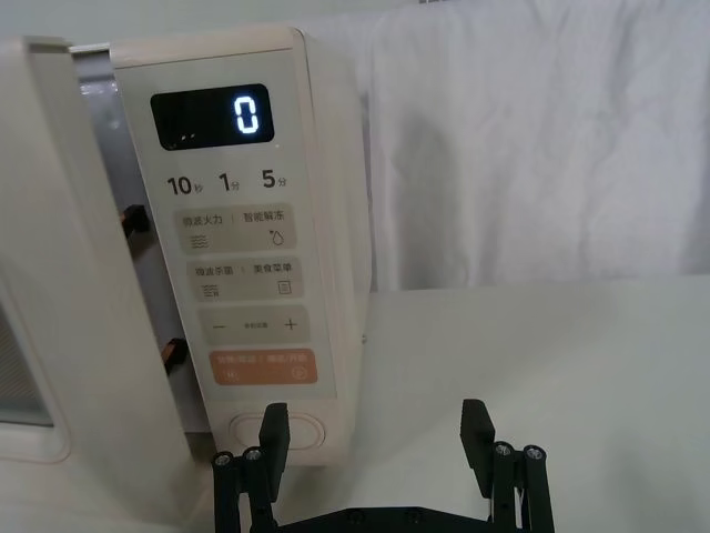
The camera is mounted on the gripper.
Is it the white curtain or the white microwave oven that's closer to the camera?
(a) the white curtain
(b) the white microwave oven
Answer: b
